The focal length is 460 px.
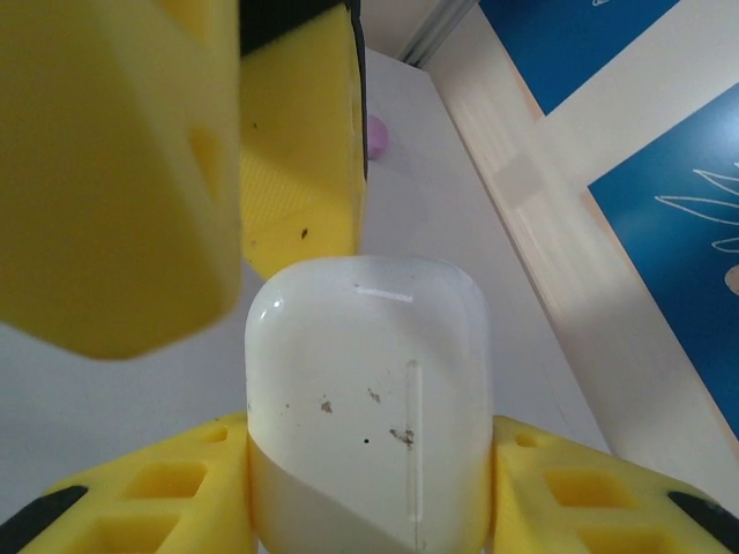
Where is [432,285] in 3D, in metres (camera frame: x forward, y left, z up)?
(0.076, -0.011, -0.001)

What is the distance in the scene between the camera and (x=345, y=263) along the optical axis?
79mm

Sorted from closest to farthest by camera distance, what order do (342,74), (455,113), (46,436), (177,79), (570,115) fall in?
(177,79), (342,74), (46,436), (570,115), (455,113)

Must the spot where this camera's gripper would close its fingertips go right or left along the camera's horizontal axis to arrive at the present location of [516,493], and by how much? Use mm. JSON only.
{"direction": "right", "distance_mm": 19}

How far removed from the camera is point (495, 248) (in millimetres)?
643

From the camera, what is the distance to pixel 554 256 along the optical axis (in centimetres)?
64.1

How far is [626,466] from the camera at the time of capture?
0.229 ft

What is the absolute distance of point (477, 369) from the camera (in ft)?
0.245

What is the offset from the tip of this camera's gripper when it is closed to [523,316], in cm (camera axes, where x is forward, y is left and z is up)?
(50.2, -20.4, -1.9)

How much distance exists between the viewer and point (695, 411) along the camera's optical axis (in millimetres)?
513

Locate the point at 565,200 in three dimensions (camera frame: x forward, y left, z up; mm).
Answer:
(630, -276, 107)

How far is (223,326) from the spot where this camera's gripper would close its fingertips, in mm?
281

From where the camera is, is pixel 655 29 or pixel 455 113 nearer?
pixel 655 29

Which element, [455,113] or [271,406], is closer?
[271,406]

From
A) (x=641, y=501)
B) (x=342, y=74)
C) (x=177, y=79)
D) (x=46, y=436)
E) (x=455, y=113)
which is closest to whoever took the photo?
(x=177, y=79)

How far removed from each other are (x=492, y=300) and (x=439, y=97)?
1.358ft

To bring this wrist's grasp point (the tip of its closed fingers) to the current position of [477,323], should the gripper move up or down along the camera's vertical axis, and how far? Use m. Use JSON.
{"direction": "up", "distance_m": 0.026}

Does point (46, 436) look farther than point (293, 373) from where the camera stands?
Yes

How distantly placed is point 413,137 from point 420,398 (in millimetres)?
635

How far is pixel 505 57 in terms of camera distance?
2.306ft

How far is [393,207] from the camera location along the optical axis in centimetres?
55.2

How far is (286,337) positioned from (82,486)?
0.117 feet

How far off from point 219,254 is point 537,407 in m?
0.540

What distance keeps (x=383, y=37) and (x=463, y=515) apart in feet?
2.763

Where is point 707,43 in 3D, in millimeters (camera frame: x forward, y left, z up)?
(509, -384, 264)

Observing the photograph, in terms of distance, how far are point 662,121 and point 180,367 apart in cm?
59.1

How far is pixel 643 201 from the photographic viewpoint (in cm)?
55.4
